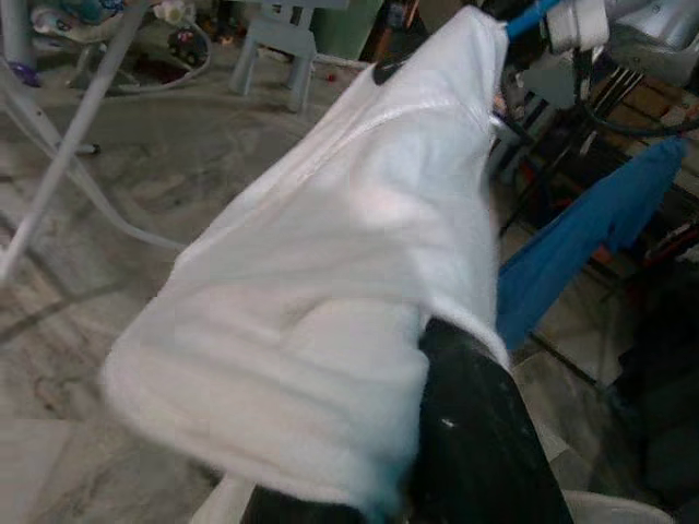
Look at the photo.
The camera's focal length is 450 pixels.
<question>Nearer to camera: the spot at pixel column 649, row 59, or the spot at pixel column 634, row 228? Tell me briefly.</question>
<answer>The spot at pixel column 649, row 59 is closer.</answer>
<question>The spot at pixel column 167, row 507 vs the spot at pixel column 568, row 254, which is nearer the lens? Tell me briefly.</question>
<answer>That would be the spot at pixel column 167, row 507.</answer>
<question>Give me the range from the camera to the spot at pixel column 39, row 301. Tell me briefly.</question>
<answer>Maybe 89.7 cm.</answer>
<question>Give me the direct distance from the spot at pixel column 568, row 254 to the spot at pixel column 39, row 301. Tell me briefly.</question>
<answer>It comes to 110.3 cm.</answer>
